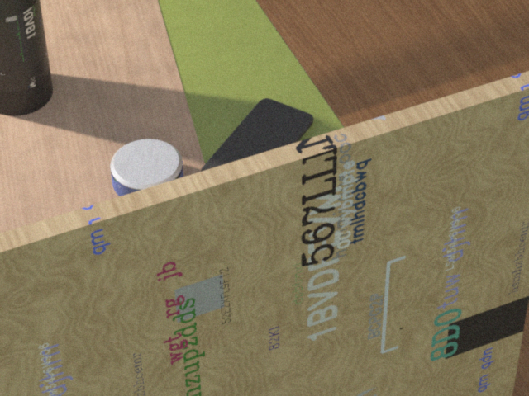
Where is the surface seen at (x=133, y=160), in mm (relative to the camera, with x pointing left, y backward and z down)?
(154, -1781, -44)

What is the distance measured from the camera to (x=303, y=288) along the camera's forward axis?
4.511 ft

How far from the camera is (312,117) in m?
1.87

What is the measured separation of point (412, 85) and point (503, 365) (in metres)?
1.36

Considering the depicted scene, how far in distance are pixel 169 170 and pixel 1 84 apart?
0.25m

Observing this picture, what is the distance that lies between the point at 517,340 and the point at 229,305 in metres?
0.38

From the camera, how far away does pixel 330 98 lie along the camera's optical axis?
2.88 m

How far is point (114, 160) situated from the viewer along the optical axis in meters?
1.78

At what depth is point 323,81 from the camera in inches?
114.91

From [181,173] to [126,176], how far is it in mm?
66

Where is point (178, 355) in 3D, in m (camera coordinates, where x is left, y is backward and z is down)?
(0.078, -1.366, 0.142)

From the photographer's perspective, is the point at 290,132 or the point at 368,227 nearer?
the point at 368,227

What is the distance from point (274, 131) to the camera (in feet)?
6.08

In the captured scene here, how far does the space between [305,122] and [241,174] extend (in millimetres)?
628

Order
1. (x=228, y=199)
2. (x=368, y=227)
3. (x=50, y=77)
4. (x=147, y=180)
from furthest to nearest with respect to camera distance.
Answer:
(x=50, y=77), (x=147, y=180), (x=368, y=227), (x=228, y=199)

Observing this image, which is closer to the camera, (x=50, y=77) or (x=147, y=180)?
(x=147, y=180)

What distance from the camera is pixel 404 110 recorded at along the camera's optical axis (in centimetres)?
129.6

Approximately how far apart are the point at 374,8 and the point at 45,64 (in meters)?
1.32

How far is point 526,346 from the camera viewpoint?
2455 millimetres

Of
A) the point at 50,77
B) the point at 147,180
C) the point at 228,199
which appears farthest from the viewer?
the point at 50,77

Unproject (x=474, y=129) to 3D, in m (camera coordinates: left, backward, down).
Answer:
(-0.184, -1.322, -0.060)

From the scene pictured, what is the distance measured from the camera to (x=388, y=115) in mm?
1292
